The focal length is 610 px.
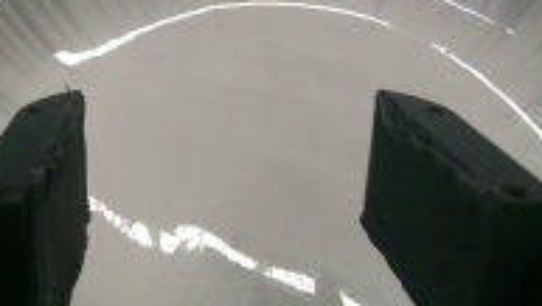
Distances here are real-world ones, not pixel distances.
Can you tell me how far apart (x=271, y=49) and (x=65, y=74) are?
0.058 metres

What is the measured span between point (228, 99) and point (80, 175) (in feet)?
0.263

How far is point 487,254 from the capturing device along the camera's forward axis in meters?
0.073

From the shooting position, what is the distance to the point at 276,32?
17.6 centimetres

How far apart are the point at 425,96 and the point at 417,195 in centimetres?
8.8

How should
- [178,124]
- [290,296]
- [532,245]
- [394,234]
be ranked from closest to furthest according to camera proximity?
1. [532,245]
2. [394,234]
3. [290,296]
4. [178,124]

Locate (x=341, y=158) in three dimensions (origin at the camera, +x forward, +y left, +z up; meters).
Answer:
(0.159, -0.017, -0.001)

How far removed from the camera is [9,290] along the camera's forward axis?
0.234 ft

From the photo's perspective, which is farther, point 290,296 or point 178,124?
point 178,124

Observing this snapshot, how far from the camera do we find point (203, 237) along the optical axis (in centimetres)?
14.7

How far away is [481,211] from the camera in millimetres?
72

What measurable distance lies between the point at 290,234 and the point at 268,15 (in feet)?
0.218

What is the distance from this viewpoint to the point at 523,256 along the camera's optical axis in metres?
0.073

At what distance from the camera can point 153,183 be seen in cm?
15.3

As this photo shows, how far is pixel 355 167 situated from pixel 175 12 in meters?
0.068

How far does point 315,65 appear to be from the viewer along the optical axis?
0.565 feet

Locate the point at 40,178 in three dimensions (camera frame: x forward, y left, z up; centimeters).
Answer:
(7.3, 2.9, -0.3)

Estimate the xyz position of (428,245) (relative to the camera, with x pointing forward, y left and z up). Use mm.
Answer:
(85, -20, -12)

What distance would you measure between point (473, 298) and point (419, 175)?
0.017 m

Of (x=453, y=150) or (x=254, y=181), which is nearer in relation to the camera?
(x=453, y=150)

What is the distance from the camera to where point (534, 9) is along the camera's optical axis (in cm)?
16.4

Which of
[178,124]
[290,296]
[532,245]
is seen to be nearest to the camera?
[532,245]

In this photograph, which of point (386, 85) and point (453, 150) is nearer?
point (453, 150)
